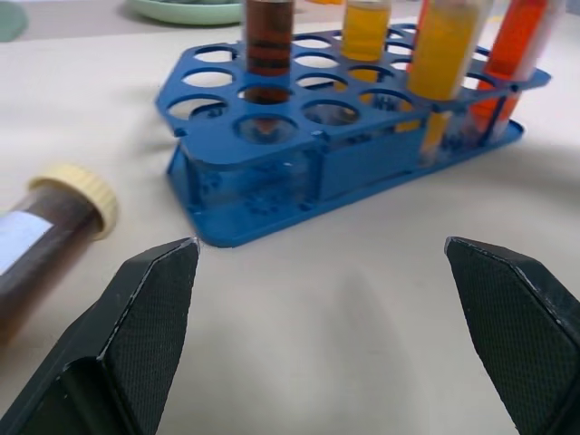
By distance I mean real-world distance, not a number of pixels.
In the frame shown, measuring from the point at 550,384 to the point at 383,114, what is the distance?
5.32 inches

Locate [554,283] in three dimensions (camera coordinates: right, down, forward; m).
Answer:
(0.051, 0.013, 0.069)

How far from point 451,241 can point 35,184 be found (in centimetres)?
15.4

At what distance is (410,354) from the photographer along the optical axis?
12.5 cm

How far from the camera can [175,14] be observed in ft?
1.32

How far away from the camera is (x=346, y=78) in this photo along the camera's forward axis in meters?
0.20

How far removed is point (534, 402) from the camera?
0.07m

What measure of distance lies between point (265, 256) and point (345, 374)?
0.06m

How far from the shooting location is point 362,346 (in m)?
0.13

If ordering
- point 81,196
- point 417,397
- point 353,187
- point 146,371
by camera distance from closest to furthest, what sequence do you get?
1. point 146,371
2. point 417,397
3. point 81,196
4. point 353,187

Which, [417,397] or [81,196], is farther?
[81,196]

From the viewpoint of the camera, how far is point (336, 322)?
0.13m

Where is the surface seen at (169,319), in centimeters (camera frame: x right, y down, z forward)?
(-2.7, 2.2, 7.9)

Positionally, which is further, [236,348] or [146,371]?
[236,348]

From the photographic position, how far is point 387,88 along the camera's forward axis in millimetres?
197

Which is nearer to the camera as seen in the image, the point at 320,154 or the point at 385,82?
the point at 320,154

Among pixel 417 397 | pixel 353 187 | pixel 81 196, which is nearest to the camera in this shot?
pixel 417 397

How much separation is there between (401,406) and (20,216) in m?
0.15

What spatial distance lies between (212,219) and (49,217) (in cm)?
6.5

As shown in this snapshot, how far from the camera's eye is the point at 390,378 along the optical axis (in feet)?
0.39

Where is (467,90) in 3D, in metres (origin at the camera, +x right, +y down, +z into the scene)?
(0.100, -0.073, 0.202)

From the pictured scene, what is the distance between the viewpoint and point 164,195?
0.19 m

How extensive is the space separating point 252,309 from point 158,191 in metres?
0.09
